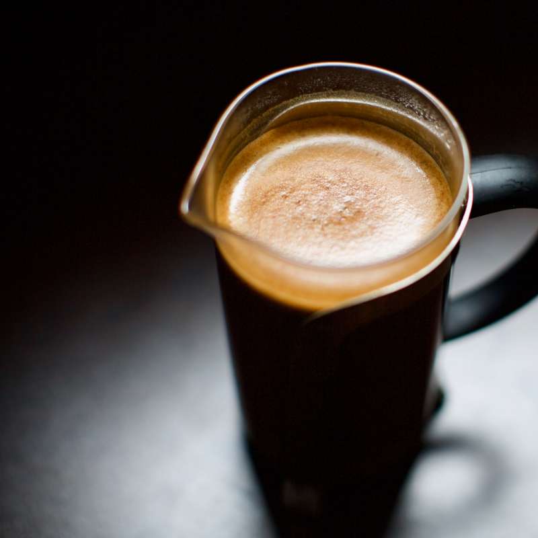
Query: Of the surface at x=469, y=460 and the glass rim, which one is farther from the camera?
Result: The surface at x=469, y=460 is deeper.
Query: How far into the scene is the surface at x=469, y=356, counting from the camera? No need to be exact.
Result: The surface at x=469, y=356 sits about 19 inches away.
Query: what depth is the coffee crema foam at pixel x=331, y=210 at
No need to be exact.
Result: 14 inches, roughly.
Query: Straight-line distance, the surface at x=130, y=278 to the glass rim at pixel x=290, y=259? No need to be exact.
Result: ~6 inches
